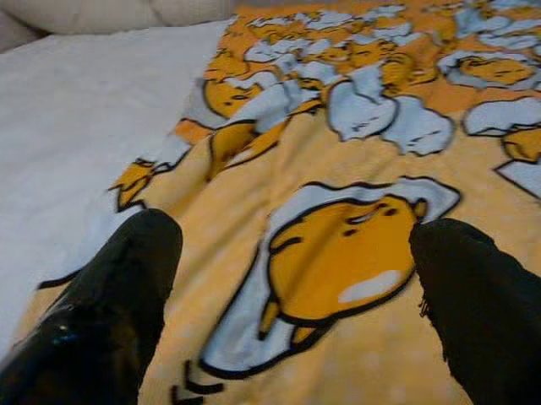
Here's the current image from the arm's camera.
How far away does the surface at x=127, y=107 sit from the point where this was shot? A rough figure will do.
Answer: approximately 24 in
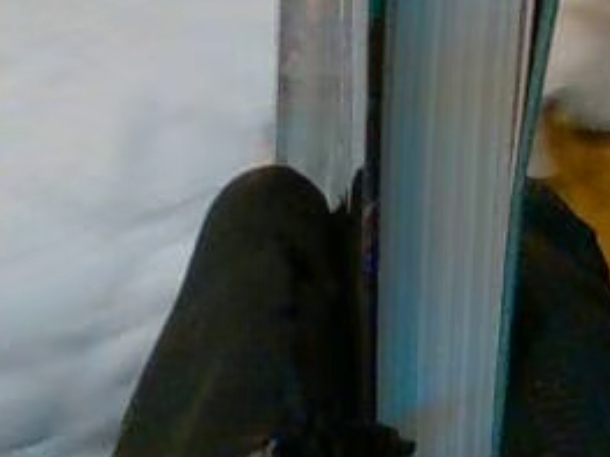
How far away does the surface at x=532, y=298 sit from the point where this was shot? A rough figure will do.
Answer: approximately 3 in
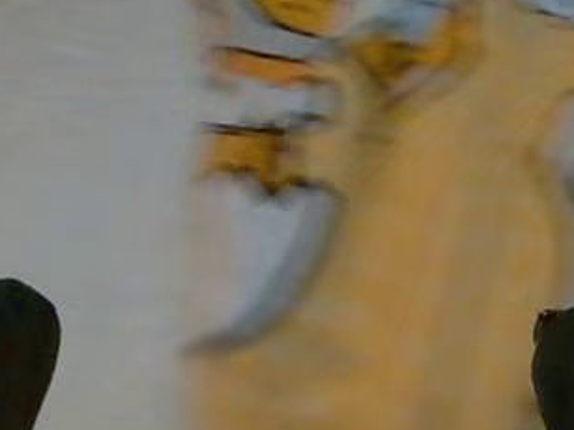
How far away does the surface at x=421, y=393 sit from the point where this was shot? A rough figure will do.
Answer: approximately 13 in
